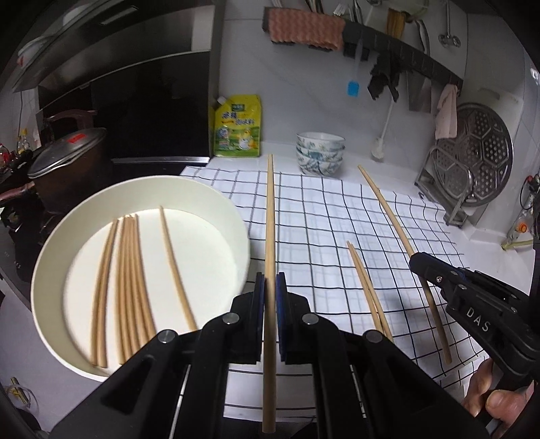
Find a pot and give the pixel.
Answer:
(68, 159)

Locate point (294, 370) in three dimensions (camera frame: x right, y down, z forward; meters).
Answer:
(0.025, 0.149, 0.175)

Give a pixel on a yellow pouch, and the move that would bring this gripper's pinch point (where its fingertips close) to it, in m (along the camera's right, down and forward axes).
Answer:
(238, 127), offset (-0.084, -0.301, 0.373)

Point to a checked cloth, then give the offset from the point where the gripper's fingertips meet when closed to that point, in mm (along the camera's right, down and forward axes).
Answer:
(321, 209), offset (99, -67, 260)

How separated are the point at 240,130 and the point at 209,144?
0.092 m

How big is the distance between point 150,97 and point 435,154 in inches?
33.11

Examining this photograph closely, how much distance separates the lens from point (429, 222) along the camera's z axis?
0.409 meters

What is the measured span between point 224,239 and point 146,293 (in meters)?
0.125

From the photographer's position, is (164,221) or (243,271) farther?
(164,221)

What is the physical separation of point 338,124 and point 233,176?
1.082 ft

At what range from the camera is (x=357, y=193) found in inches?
17.11

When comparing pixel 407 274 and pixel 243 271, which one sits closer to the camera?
pixel 243 271

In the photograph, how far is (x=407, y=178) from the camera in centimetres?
57.3

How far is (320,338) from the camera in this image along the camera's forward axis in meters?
0.066

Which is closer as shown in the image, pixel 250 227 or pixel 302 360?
pixel 302 360

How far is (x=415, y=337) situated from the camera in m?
0.202

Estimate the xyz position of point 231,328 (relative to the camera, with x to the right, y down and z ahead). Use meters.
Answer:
(-0.015, 0.040, 0.073)

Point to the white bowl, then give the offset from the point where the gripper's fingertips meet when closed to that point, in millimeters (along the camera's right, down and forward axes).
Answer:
[216,196], offset (-69, -74, 132)

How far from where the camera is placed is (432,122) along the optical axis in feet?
1.428

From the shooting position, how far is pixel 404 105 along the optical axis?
0.428m

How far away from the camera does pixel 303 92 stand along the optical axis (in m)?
0.456

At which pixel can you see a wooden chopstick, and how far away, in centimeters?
(270, 220), 15.5 centimeters

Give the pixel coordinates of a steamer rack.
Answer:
(479, 152)
